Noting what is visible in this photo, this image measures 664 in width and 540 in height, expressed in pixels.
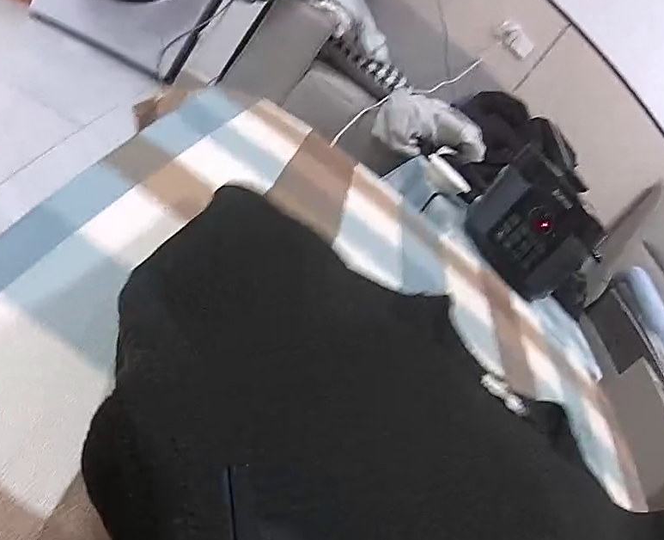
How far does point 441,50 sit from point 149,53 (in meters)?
1.445

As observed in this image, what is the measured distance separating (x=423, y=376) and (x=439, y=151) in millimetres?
1605

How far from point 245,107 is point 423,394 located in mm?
383

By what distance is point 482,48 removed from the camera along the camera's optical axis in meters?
2.639

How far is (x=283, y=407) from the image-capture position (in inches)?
8.44

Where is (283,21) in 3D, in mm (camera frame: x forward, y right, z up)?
(1676, -116, 827)

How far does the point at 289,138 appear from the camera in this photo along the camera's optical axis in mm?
570

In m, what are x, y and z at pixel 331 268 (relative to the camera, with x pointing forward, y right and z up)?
(0.333, 0.000, 0.001)

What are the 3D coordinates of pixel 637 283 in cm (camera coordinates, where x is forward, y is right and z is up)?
(299.5, 191.9, 0.1)

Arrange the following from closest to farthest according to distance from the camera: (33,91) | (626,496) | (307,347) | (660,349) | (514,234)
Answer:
(307,347) < (626,496) < (514,234) < (33,91) < (660,349)

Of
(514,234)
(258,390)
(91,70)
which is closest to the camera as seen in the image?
(258,390)

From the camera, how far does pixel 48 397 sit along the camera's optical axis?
175mm

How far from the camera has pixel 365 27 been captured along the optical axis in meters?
1.898

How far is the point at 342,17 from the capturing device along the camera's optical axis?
174.3 cm

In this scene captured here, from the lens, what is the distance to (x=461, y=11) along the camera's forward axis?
255.2 cm

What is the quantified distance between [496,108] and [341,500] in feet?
8.964

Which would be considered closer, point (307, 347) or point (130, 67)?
point (307, 347)

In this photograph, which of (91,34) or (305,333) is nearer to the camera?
(305,333)

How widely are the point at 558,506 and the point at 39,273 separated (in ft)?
1.151

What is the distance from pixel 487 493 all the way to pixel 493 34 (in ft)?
9.223

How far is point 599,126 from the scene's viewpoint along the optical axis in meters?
2.798

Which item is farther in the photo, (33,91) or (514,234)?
(33,91)

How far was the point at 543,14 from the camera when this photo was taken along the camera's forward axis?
2.540m
